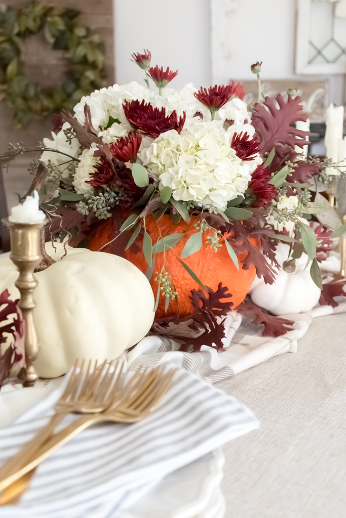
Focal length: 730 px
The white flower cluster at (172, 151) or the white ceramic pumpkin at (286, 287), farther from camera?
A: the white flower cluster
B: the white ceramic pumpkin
B
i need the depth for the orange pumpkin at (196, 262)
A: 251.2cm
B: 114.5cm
B
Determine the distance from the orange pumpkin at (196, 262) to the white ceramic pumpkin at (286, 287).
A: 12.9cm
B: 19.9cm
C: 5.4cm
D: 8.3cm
B
